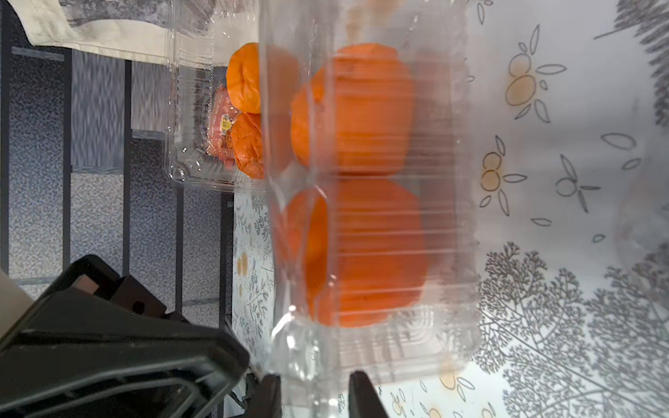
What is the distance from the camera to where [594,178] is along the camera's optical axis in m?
0.127

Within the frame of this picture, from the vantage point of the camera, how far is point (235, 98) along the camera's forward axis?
30.2cm

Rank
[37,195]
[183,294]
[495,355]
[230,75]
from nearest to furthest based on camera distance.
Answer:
[495,355]
[230,75]
[37,195]
[183,294]

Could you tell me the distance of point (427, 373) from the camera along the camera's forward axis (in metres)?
0.179

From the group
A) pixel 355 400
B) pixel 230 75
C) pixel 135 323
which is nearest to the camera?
pixel 355 400

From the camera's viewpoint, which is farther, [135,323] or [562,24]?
[562,24]

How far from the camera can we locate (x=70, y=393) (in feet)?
0.328

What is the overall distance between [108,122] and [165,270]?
27.2cm

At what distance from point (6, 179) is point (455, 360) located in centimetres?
68.0

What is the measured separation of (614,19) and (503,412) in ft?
0.485

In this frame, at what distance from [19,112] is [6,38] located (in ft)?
0.359

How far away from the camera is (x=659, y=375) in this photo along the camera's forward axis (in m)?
0.113

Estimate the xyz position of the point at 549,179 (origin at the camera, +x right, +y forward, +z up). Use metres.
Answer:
(0.083, 0.140, 0.011)

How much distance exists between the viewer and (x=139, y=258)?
2.011 feet

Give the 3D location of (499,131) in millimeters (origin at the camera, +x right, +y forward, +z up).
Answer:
(72, 157, 32)

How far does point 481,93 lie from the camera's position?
16.5 cm

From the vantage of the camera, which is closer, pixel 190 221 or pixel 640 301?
pixel 640 301

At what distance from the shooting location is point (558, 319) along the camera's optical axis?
0.138 meters

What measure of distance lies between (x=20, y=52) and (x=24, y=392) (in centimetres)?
65.5

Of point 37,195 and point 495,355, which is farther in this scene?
point 37,195

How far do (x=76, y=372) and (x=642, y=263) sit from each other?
0.575 feet

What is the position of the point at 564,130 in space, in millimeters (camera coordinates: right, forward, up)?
(85, 135, 28)

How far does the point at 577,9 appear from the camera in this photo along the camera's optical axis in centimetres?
13.0
